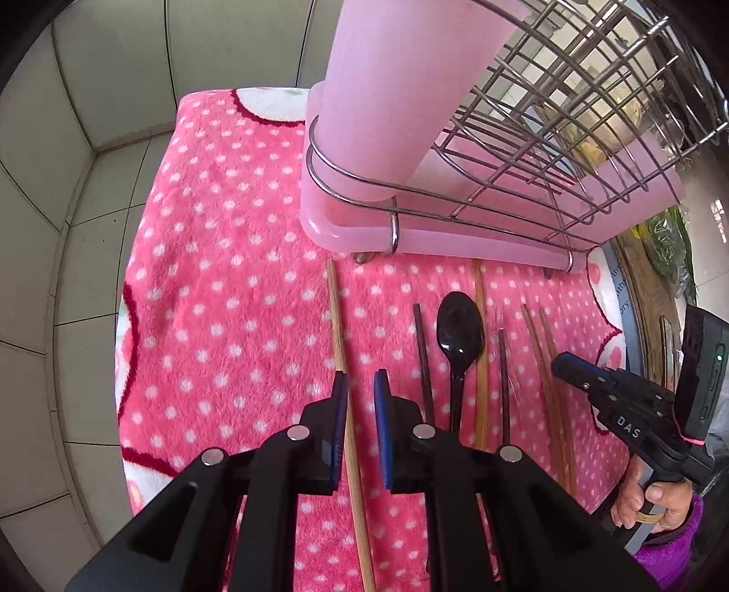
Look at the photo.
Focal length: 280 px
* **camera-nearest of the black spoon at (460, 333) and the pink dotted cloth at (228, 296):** pink dotted cloth
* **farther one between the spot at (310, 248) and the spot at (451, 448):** spot at (310, 248)
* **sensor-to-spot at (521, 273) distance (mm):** 219
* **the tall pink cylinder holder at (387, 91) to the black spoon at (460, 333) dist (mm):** 149
